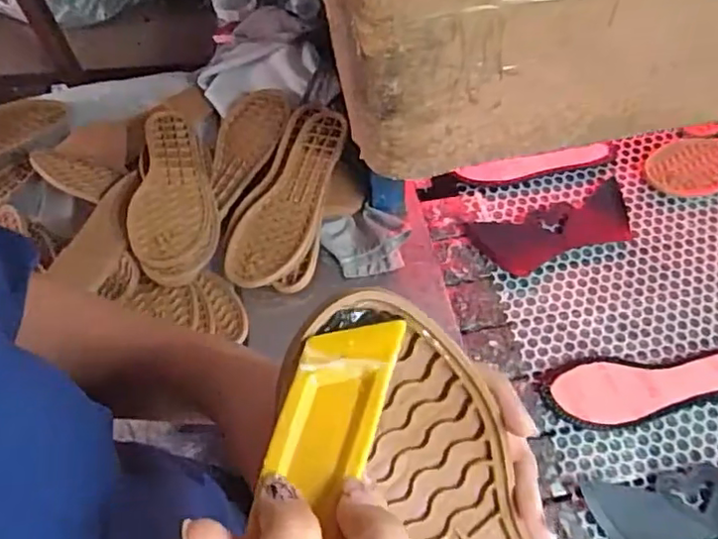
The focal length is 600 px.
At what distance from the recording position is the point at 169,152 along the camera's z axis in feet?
2.457

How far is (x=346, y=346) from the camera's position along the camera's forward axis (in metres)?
0.218

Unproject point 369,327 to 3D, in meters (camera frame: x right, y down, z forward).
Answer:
(0.004, 0.022, 0.223)

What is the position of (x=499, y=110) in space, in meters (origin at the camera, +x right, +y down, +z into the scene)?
(0.138, -0.157, 0.592)

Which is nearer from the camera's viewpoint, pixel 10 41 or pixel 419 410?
pixel 419 410

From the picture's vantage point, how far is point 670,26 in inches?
20.99

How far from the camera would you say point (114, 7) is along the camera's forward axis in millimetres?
1121

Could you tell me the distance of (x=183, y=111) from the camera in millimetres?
845

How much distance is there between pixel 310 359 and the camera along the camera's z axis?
21.5cm

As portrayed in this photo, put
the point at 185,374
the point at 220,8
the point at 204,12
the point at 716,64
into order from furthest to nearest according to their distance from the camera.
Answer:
1. the point at 204,12
2. the point at 220,8
3. the point at 716,64
4. the point at 185,374

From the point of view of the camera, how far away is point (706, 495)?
1.995 feet

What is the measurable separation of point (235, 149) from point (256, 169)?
0.046 metres

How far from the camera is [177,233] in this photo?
0.674 m

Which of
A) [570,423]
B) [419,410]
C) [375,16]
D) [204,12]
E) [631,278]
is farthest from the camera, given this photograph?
[204,12]

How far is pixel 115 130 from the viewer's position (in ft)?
2.733

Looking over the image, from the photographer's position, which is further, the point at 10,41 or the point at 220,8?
the point at 10,41

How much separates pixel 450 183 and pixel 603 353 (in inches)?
11.37

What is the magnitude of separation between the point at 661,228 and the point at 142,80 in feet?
2.459

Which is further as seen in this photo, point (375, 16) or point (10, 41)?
point (10, 41)

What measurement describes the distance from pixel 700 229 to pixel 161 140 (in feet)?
2.279

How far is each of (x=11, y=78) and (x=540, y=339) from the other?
3.262 feet

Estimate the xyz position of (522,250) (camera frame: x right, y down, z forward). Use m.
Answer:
(0.203, -0.024, 0.750)

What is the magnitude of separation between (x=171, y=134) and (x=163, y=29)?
0.466m
